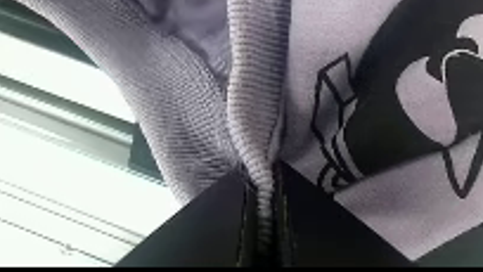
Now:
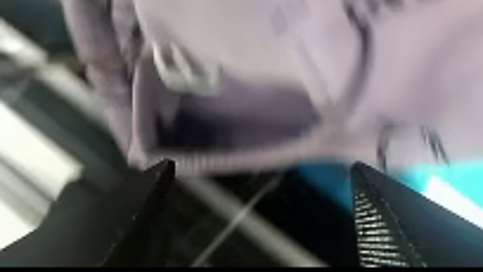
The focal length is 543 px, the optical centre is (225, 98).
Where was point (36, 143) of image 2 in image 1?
[94, 78]
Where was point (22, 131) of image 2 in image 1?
[72, 69]
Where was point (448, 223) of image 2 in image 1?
on the gripper
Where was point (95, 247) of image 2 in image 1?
on the gripper
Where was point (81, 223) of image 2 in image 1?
on the gripper
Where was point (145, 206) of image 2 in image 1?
on the gripper
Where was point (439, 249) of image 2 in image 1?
on the gripper
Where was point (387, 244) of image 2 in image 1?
on the gripper
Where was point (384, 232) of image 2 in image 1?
on the gripper
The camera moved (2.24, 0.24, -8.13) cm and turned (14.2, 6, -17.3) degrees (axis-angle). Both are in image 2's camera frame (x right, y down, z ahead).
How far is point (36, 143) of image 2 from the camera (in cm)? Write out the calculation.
In image 1: (94, 78)
Lens distortion: small
Corrected for the turn = (94, 78) rotated by (-14.2, -6, 17.3) degrees = (22, 165)
Shift in y = 165 − 143 = 22 px
Pixels from centre = 165 − 98 = 67 px
Depth = (focal length × move down − pixels from centre × move ahead) / shift = (543 × 0.24 − 67 × (-8.13)) / 22 = (130.32 − (-544.71)) / 22 = 675.03 / 22 = 30.7 cm
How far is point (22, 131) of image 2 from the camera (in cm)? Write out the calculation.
In image 1: (72, 69)
Lens distortion: small
Corrected for the turn = (72, 69) rotated by (-14.2, -6, 17.3) degrees = (4, 149)
Shift in x = 4 − 22 = -18 px
Pixels from centre = 4 − 225 = -221 px
Depth = (focal length × move right − pixels from centre × move ahead) / shift = (543 × 2.24 − (-221) × (-8.13)) / (-18) = (1216.32 − 1796.73) / (-18) = -580.41 / (-18) = 32.2 cm
